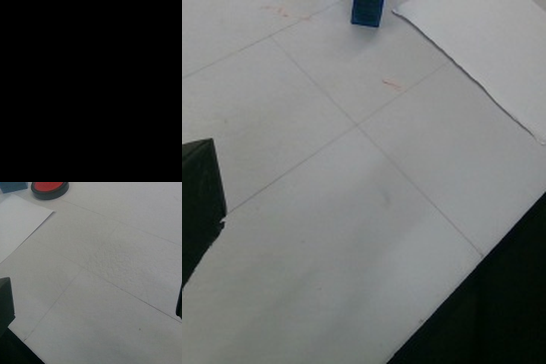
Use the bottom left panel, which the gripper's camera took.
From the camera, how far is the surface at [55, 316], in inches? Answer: about 7.0 in
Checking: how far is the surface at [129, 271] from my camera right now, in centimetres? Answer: about 20.0 cm
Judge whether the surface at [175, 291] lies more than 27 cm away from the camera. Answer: nope
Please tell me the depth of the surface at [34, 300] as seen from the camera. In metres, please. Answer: about 0.190 m
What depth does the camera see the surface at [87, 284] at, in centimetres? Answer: about 19.6 cm
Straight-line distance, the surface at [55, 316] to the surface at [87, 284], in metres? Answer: about 0.052 m
